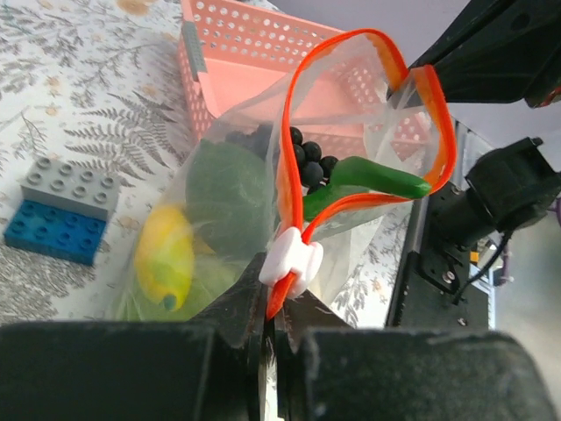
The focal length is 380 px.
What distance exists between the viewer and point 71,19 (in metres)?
0.44

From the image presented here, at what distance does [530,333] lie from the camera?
0.48 m

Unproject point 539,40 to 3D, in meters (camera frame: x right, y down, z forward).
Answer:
(0.137, -0.090, 0.200)

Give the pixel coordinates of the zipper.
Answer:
(284, 175)

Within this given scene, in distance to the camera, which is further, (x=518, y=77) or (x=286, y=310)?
(x=518, y=77)

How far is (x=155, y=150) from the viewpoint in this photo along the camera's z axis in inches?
15.37

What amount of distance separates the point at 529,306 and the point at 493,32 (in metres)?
0.45

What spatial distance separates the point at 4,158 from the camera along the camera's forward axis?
0.32 metres

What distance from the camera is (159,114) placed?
420 millimetres

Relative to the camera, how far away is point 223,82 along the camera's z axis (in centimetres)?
49.5

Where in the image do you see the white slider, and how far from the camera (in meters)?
(292, 258), 0.097 meters

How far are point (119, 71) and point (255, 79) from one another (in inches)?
7.11

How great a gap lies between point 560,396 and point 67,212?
22.10 inches

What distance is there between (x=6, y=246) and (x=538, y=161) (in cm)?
50.3

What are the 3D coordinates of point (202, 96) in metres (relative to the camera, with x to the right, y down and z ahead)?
(-0.072, -0.104, 0.346)

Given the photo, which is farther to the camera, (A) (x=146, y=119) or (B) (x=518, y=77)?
(A) (x=146, y=119)

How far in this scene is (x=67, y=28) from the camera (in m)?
0.43

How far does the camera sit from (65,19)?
1.440 feet

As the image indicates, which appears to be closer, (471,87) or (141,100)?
(471,87)
